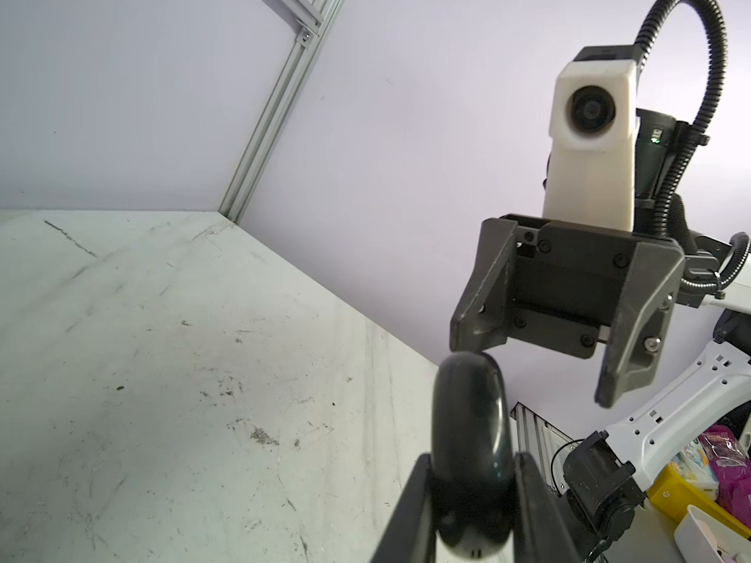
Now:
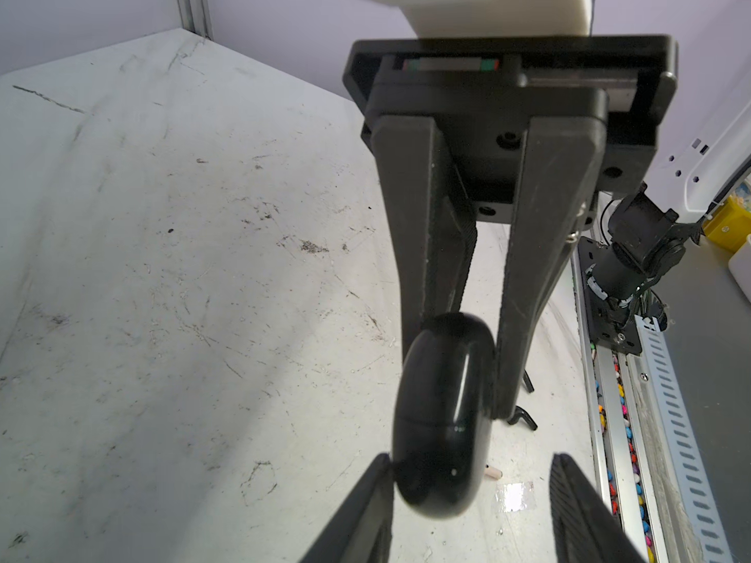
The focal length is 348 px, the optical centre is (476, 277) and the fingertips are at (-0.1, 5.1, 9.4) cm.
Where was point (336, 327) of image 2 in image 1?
[258, 548]
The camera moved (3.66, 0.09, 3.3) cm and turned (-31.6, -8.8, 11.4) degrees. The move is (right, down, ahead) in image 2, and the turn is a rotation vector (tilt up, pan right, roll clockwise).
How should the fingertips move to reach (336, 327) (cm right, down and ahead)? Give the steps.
Same point in image 1: (258, 548)
Lens distortion: small, but non-square pixels can throw off triangulation
Depth by eye ≈ 32.5 cm
Right of the camera ≈ -13.1 cm
Down from the camera ≈ 4.4 cm
Offset = (right, down, depth) - fingertips = (-13.1, 4.4, 32.5) - (-0.1, 5.1, 9.4) = (-13.0, -0.7, 23.1) cm
Would the fingertips close on that exact spot? no
